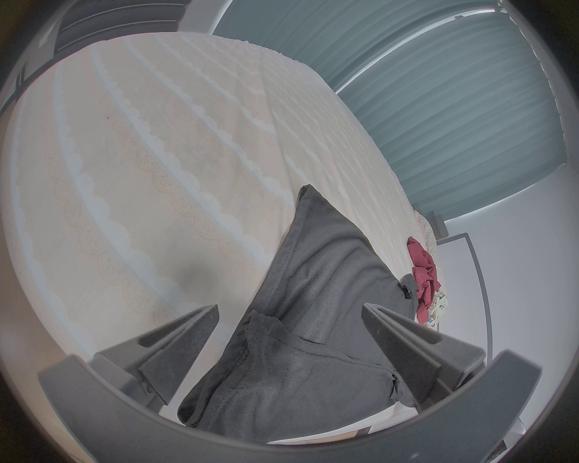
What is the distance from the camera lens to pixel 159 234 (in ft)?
0.335

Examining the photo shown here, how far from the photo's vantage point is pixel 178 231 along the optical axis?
113mm

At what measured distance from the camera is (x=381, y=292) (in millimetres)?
286

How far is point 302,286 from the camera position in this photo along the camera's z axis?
166 millimetres

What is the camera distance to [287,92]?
1.138ft

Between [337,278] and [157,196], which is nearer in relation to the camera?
[157,196]

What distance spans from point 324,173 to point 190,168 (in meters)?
0.238

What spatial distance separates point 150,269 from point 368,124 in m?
1.680

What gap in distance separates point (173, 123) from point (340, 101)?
44.76 inches

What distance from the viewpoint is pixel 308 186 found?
219 millimetres

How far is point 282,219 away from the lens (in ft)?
0.609

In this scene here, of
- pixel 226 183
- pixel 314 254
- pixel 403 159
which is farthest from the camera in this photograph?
pixel 403 159

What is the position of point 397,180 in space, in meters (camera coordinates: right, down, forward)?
(0.890, -0.414, 1.088)

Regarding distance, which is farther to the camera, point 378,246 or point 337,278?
point 378,246

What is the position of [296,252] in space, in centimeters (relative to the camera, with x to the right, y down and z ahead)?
(0.8, 2.4, 17.4)

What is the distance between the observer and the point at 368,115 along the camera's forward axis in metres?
1.101

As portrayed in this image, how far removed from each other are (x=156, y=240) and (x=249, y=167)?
130mm

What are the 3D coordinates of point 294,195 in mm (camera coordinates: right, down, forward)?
(8, -49, 214)

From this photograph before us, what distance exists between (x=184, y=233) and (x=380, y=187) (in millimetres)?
667

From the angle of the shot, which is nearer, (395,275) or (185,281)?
(185,281)

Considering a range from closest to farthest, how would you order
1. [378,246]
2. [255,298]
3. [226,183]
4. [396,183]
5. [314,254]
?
[255,298] → [226,183] → [314,254] → [378,246] → [396,183]

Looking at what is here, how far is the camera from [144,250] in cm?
9.1

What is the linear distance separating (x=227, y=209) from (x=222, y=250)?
0.041m
